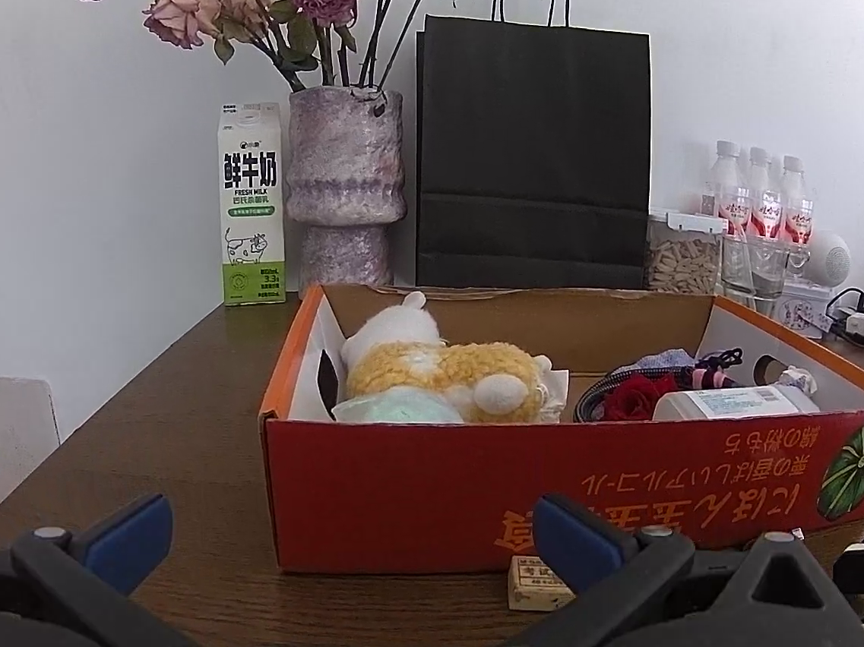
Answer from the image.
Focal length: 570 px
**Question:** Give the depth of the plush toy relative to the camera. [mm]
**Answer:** ~261mm.

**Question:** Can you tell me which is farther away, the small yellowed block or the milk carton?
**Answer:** The milk carton.

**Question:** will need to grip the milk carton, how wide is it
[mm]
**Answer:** ~68mm.

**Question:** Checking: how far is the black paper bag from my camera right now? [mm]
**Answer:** ~536mm.

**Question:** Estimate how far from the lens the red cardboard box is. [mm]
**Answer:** ~200mm.

